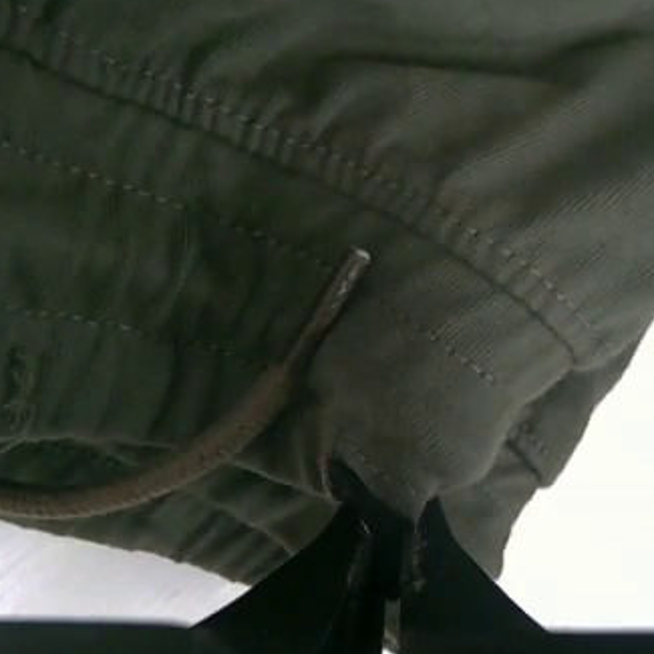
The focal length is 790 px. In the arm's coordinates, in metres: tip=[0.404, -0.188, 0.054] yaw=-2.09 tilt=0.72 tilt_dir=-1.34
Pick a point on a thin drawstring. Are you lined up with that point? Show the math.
Thin drawstring: pixel (188, 469)
Going straight down, the gripper lands at: (306, 406)
Offset right in the picture ≈ -0.037 m
Offset up in the picture ≈ 0.011 m, after correcting for the viewing angle (in raw pixels, the point is below the landing spot)
Picture right, in the arm's axes = (cos(yaw), sin(yaw)) = (cos(-2.09), sin(-2.09)) = (-0.496, -0.868)
Picture up, in the arm's axes = (-sin(yaw), cos(yaw)) = (0.868, -0.496)
Move = offset right * picture right + offset up * picture up = -0.037 * (-0.496, -0.868) + 0.011 * (0.868, -0.496) = (0.028, 0.027) m
Goal = tip + move = (0.404, -0.188) + (0.028, 0.027) = (0.432, -0.161) m
Distance to move = sqrt(0.028^2 + 0.027^2) = 0.039 m
Lined up (within 0.02 m)? 0.039 >= 0.02, so no
